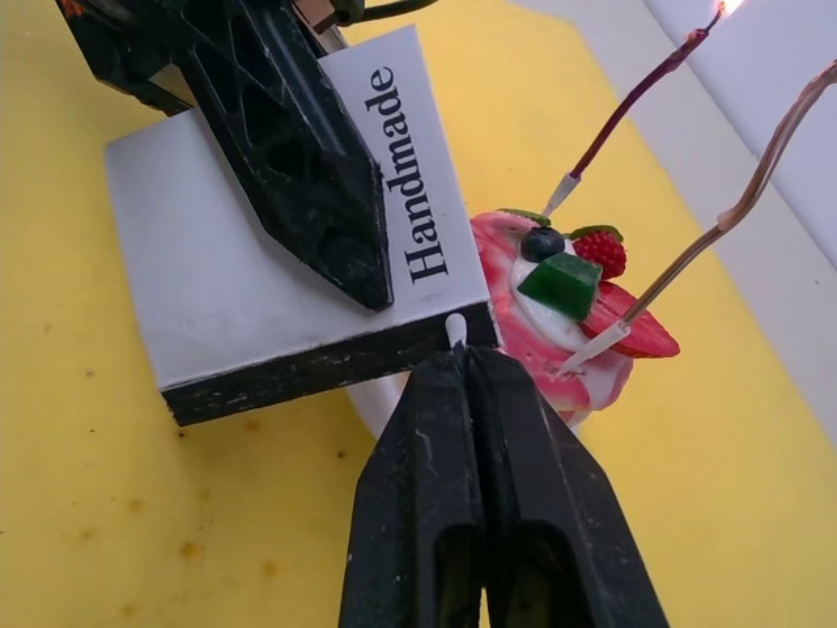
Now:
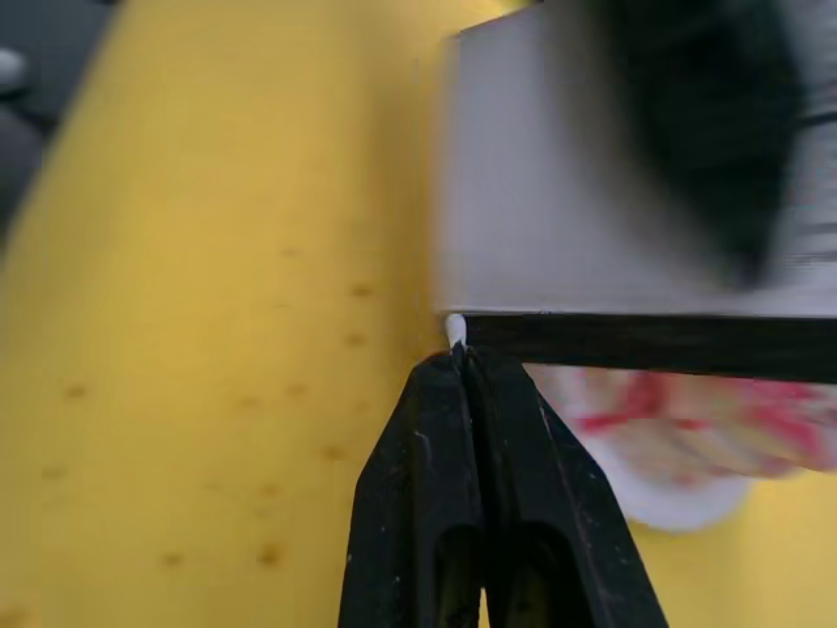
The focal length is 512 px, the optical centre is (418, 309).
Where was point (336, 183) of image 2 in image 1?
[123, 288]
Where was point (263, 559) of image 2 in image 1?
out of view
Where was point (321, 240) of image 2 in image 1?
[120, 348]
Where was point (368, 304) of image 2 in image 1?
hidden
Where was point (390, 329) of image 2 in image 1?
hidden
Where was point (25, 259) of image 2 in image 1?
out of view
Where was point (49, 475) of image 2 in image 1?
out of view
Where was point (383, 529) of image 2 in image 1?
on the gripper
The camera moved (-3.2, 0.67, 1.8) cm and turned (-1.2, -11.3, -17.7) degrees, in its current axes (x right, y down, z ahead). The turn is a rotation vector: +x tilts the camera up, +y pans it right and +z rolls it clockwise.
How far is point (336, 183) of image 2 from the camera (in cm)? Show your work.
Same point in image 1: (123, 288)
Lens distortion: small
With the camera's turn undone = (123, 288) rotated by (1.2, 11.3, 17.7) degrees = (263, 213)
Shift in x = 263 - 336 = -73 px
Pixels from centre = 263 - 418 = -155 px
Depth = (focal length · move right - pixels from centre · move ahead) / shift = (512 · (-3.2) - (-155) · 1.8) / (-73) = (-1638.4 - (-279)) / (-73) = -1359.4 / (-73) = 18.6 cm
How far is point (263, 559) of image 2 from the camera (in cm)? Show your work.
Same point in image 1: out of view, so can't triangulate
Estimated depth ≈ 13.3 cm
